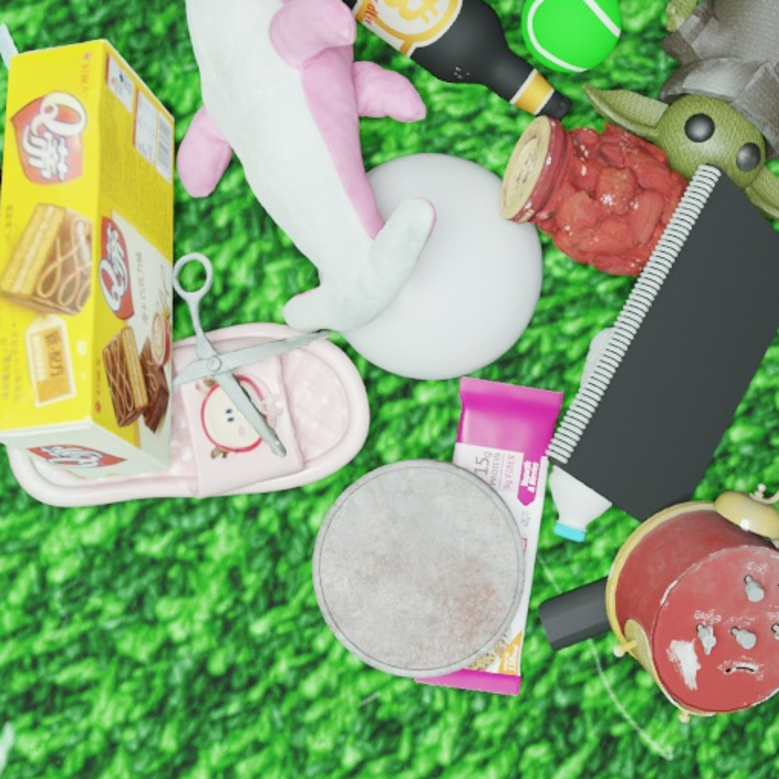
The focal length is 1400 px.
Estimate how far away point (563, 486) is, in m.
0.89
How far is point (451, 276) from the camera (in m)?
0.88
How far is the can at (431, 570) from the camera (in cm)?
87.4
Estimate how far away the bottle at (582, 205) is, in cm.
89.7
